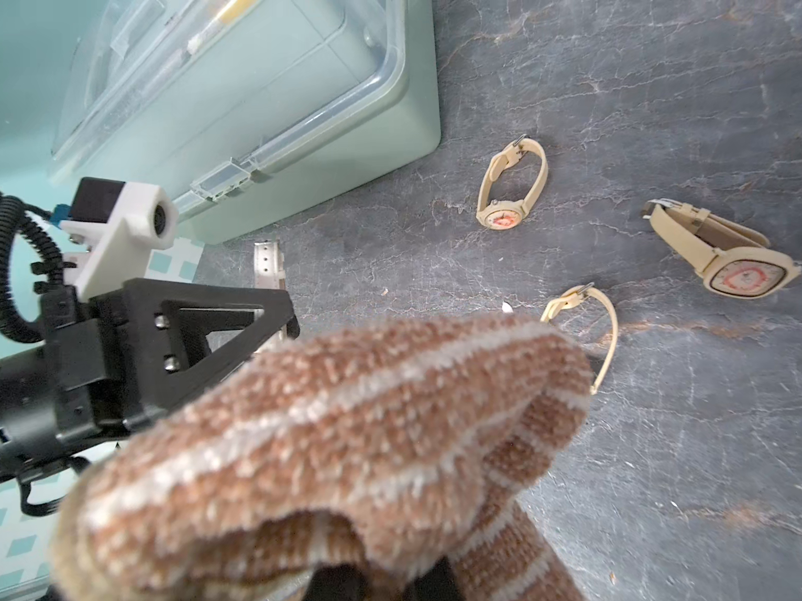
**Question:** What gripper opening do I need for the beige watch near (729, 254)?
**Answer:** ~4.1 cm

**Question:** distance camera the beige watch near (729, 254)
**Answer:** ~20.4 cm

